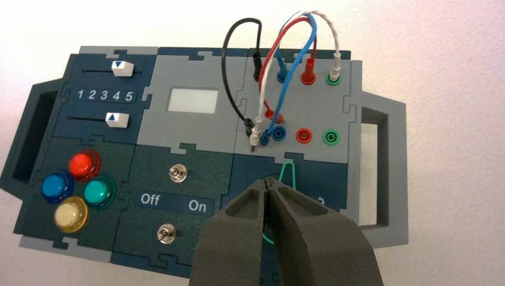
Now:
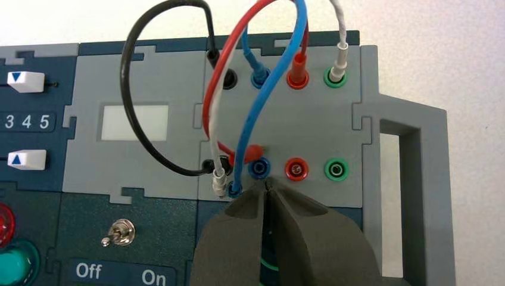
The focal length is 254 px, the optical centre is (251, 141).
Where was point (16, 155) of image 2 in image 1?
[112, 114]
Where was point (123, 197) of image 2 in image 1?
[180, 149]
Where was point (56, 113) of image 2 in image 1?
[138, 91]
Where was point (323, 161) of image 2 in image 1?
[322, 131]
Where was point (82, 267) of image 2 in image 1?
[145, 196]
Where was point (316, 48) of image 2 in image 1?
[320, 60]
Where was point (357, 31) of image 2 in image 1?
[349, 51]
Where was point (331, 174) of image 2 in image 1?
[327, 140]
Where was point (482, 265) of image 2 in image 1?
[443, 236]
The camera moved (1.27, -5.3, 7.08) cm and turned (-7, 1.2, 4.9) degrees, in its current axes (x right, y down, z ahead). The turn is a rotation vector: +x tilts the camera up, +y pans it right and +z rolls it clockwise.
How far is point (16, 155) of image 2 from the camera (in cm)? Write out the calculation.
In image 1: (112, 114)
Lens distortion: small
With the camera's turn undone = (112, 114) rotated by (7, -1.2, -4.9) degrees = (99, 94)
Parallax in x = 99 - 16 = 83 px
Pixels from centre = 99 - 251 = -152 px
Depth = (focal length × move right - pixels from centre × move ahead) / parallax = (254 × 1.27 - (-152) × 7.08) / 83 = (322.58 - (-1076.16)) / 83 = 1398.74 / 83 = 16.9 cm
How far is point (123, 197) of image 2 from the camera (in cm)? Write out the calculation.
In image 1: (180, 149)
Lens distortion: small
With the camera's turn undone = (180, 149) rotated by (7, -1.2, -4.9) degrees = (174, 124)
Parallax in y = 124 - 197 = -73 px
Pixels from centre = 124 - 141 = -17 px
Depth = (focal length × move down - pixels from centre × move ahead) / parallax = (254 × (-5.3) - (-17) × 7.08) / (-73) = (-1346.2 - (-120.36)) / (-73) = -1225.84 / (-73) = 16.8 cm
